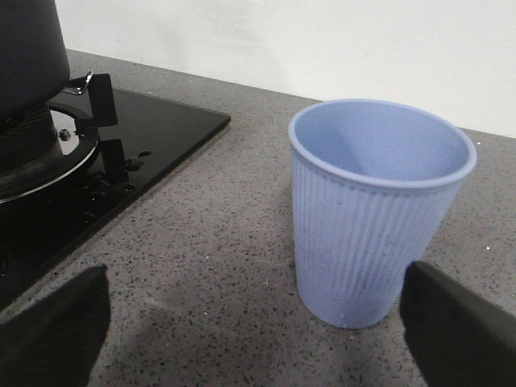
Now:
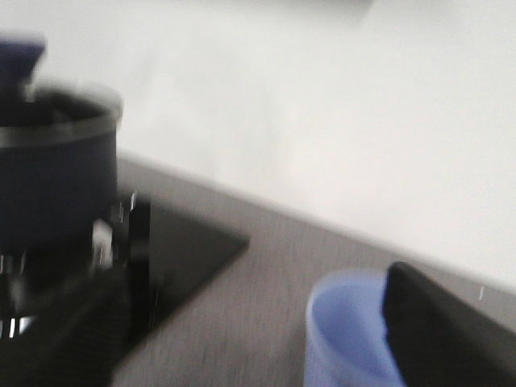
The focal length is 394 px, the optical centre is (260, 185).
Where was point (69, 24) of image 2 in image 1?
out of view
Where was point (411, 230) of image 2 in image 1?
[402, 88]
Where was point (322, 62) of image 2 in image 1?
out of view
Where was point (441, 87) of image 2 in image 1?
out of view
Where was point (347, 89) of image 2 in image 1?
out of view
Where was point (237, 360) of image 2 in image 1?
[225, 221]
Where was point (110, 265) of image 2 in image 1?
[77, 149]
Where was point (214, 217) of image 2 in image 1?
[188, 100]
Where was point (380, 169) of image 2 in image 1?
[366, 22]
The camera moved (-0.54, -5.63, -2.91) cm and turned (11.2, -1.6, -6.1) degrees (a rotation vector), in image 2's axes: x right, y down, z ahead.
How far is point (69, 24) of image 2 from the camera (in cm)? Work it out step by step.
Match in image 1: out of view, so can't triangulate
Estimated depth ≈ 60.4 cm
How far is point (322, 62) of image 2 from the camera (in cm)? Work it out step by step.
Match in image 1: out of view, so can't triangulate
Estimated depth ≈ 47.1 cm
